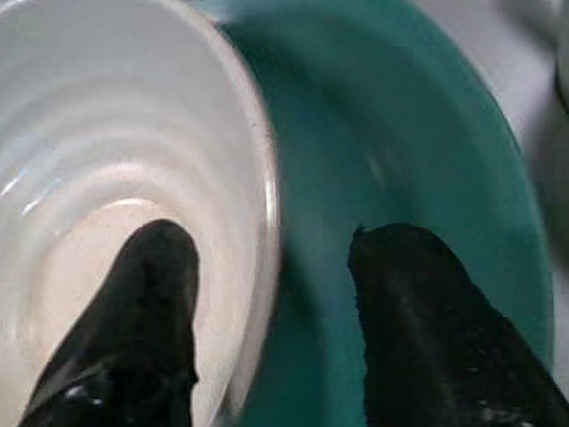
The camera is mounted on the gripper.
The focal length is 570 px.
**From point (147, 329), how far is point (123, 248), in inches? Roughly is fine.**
1 inch

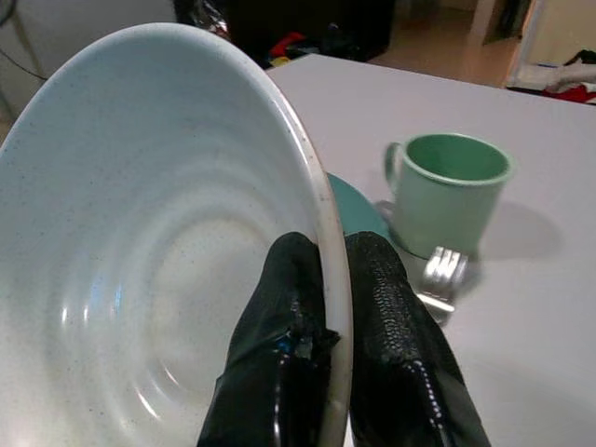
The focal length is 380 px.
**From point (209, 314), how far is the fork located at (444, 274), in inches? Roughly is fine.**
8 inches

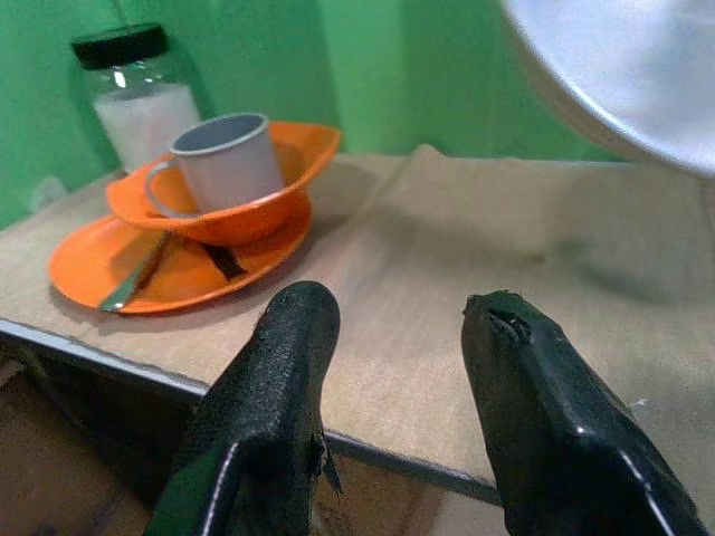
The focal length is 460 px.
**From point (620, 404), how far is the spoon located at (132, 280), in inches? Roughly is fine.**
14 inches

